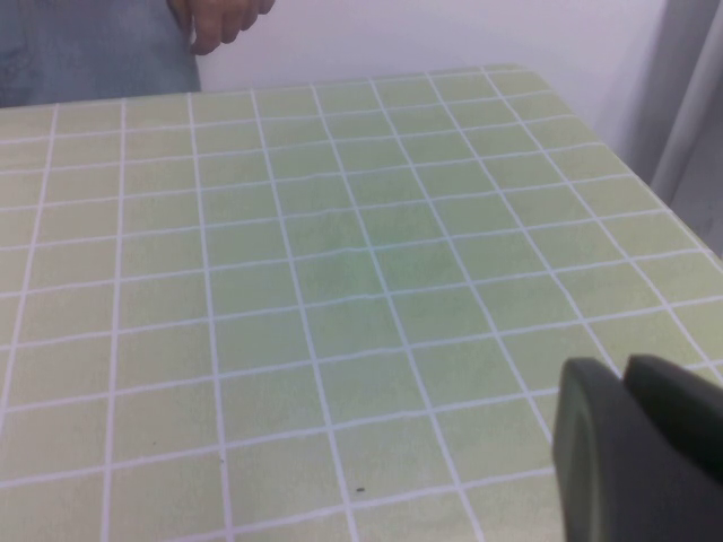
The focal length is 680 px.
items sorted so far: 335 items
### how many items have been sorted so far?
335 items have been sorted so far.

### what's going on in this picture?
it shows a mostly bare pale green surface with a grid of white lines, with part of a person at the top edge and a dark gripper-like shape at the lower right.

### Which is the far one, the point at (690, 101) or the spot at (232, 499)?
point at (690, 101)

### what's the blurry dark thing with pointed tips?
it looks like the gripper's own fingers.

